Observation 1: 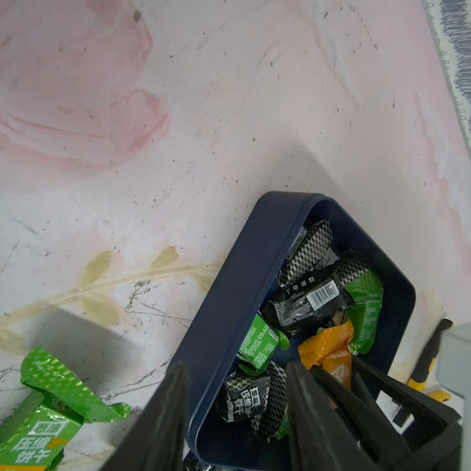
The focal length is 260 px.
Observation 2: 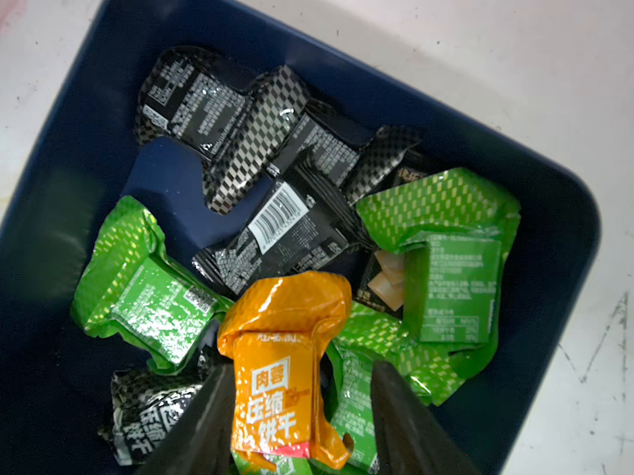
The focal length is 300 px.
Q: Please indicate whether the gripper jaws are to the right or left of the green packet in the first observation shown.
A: Left
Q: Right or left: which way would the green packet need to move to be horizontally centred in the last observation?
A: Right
